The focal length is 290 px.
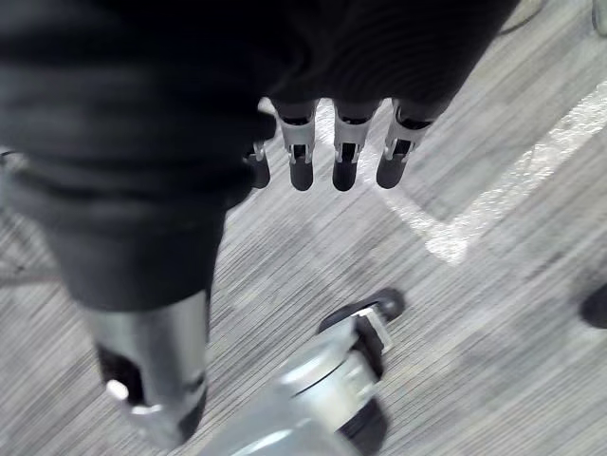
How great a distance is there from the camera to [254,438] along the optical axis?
0.745ft

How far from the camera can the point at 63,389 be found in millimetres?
653

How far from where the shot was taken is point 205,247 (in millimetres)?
63

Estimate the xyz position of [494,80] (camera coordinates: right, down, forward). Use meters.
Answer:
(0.365, -0.290, 0.524)

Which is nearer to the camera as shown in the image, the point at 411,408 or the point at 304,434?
the point at 304,434

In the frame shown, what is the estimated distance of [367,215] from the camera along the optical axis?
55.6 centimetres

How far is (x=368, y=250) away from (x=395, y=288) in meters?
0.09

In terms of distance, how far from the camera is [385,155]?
0.15 metres

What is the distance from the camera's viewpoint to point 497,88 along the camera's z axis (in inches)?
20.63

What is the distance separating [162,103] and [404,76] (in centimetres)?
5.8

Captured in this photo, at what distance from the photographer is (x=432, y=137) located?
0.54 meters

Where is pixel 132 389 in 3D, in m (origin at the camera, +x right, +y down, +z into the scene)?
(-0.041, 0.038, 0.071)

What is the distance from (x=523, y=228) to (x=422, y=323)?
0.806 feet

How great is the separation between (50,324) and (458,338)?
876mm

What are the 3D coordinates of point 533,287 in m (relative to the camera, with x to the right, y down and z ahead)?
(0.419, 0.086, 0.505)

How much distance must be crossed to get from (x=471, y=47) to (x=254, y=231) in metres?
0.54

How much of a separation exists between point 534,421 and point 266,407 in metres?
0.53

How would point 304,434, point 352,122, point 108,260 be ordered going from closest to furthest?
point 108,260, point 352,122, point 304,434

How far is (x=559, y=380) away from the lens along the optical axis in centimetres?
48.9

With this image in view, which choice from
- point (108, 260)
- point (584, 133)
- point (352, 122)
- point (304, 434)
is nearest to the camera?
point (108, 260)

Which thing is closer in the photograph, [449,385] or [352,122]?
[352,122]

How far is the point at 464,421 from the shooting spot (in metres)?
0.51

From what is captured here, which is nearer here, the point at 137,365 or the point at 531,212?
the point at 137,365
